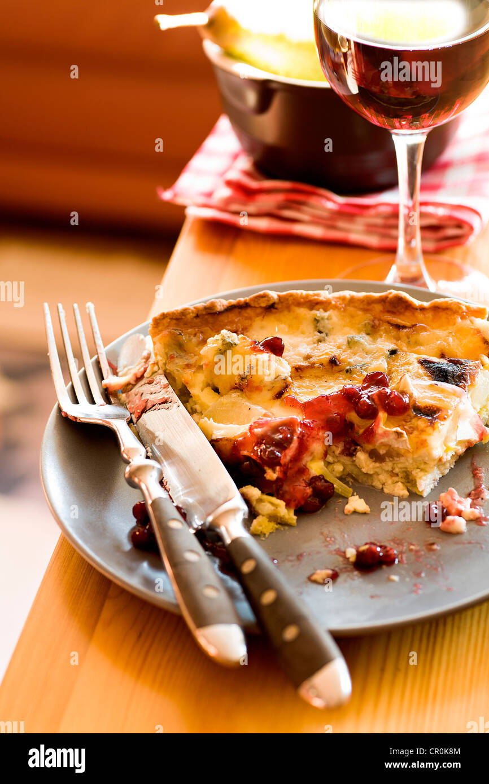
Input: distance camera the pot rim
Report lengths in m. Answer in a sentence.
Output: It's 0.702 meters away.
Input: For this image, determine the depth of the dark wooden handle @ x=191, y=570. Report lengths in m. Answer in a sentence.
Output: Its depth is about 0.479 meters.
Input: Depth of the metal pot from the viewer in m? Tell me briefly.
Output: Close to 0.705 meters.
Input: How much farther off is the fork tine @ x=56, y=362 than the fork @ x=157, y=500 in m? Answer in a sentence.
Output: That's about 0.103 meters.
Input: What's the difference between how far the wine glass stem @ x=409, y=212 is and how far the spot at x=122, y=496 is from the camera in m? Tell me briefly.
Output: About 0.122 meters further away.
